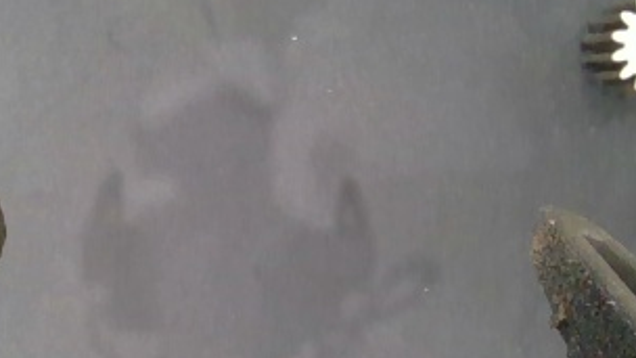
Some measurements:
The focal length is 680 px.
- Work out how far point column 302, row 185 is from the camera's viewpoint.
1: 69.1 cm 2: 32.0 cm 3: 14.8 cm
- 2
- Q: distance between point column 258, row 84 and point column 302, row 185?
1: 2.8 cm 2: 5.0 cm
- 2
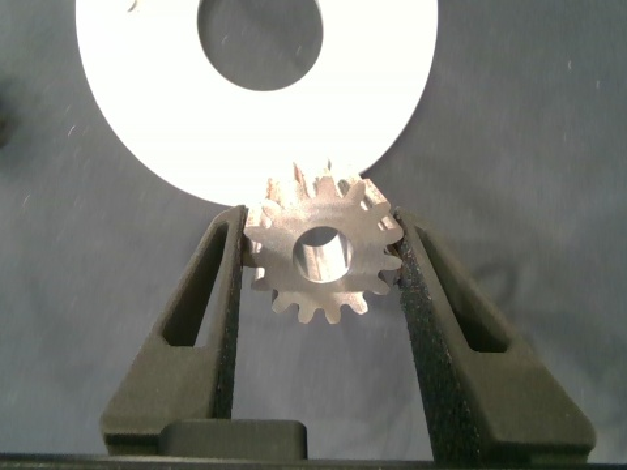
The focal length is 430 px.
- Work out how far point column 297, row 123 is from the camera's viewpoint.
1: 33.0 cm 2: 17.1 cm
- 2
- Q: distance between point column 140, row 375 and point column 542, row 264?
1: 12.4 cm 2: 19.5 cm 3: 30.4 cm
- 2
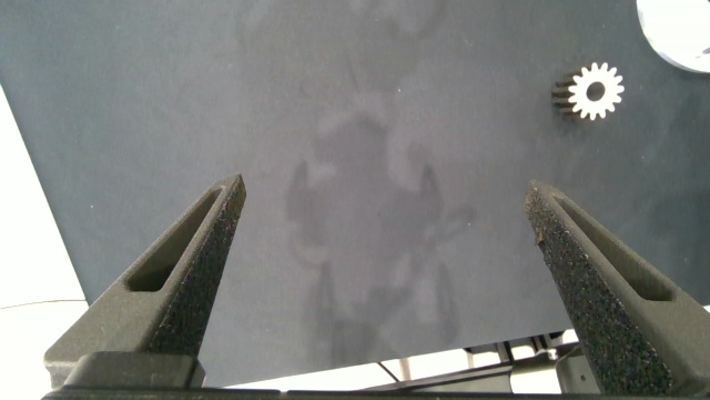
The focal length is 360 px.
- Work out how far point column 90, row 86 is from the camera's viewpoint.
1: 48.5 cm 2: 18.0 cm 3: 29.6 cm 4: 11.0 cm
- 3
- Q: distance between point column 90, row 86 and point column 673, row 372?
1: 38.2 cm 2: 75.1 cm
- 1
